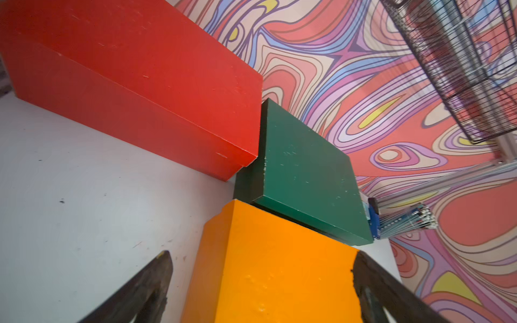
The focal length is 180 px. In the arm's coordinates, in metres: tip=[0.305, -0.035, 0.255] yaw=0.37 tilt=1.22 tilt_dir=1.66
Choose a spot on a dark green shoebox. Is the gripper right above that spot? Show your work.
Dark green shoebox: at (299, 181)
Going straight down, the gripper lands at: (179, 282)
Gap right in the picture ≈ 0.190 m
Gap up in the picture ≈ 0.171 m
Picture right, in the arm's axes = (cos(yaw), sin(yaw)) = (cos(0.37), sin(0.37)) = (0.932, 0.362)
Picture up, in the arm's axes = (-sin(yaw), cos(yaw)) = (-0.362, 0.932)
Move = gap right * picture right + gap up * picture up = 0.190 * (0.932, 0.362) + 0.171 * (-0.362, 0.932) = (0.115, 0.228) m
New position = tip + move = (0.305, -0.035) + (0.115, 0.228) = (0.420, 0.193) m
Length of the move = sqrt(0.115^2 + 0.228^2) = 0.255 m
Lined up (within 0.02 m)? 0.255 >= 0.02, so no
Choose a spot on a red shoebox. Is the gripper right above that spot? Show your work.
Red shoebox: at (117, 64)
Going straight down, the gripper lands at: (179, 282)
Gap right in the picture ≈ -0.141 m
Gap up in the picture ≈ 0.218 m
Picture right, in the arm's axes = (cos(yaw), sin(yaw)) = (cos(0.37), sin(0.37)) = (0.932, 0.362)
Picture up, in the arm's axes = (-sin(yaw), cos(yaw)) = (-0.362, 0.932)
Move = gap right * picture right + gap up * picture up = -0.141 * (0.932, 0.362) + 0.218 * (-0.362, 0.932) = (-0.210, 0.152) m
New position = tip + move = (0.305, -0.035) + (-0.210, 0.152) = (0.095, 0.117) m
Length of the move = sqrt((-0.210)^2 + 0.152^2) = 0.259 m
Lined up (within 0.02 m)? 0.259 >= 0.02, so no
